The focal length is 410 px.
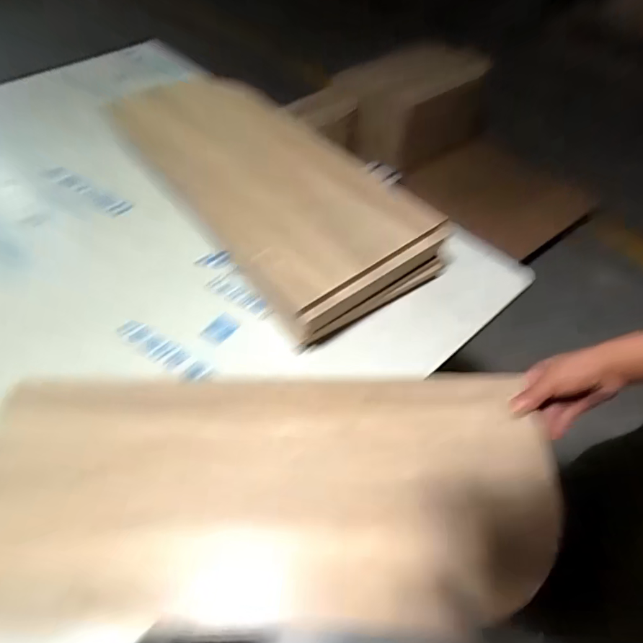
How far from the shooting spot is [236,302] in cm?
57.0

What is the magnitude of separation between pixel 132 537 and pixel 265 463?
137 mm

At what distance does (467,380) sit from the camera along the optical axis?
47.8 cm

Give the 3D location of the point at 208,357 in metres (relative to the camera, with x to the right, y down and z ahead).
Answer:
(-0.139, 0.044, 0.503)

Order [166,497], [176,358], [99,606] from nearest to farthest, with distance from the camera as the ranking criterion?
1. [99,606]
2. [166,497]
3. [176,358]

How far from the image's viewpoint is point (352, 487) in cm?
41.0

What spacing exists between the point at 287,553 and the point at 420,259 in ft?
1.220

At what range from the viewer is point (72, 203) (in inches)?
25.89

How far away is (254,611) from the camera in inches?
13.84

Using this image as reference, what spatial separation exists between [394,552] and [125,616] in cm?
23.9

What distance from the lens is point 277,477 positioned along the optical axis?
0.417 m

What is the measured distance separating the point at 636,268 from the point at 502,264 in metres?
1.679

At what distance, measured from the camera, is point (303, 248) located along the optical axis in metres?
0.504

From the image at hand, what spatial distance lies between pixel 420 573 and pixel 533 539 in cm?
10.9

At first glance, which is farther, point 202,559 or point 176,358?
point 176,358

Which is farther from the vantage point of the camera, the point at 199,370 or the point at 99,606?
the point at 199,370

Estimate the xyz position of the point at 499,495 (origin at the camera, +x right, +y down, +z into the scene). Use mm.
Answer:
(173, 170, 399)

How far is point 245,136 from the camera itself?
0.635m

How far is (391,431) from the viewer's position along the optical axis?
442mm

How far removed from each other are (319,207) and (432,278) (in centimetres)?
18.9

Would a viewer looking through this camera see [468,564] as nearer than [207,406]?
Yes

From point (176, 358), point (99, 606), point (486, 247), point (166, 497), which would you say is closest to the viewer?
point (99, 606)

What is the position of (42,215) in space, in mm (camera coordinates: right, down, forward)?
(-431, -163, 630)
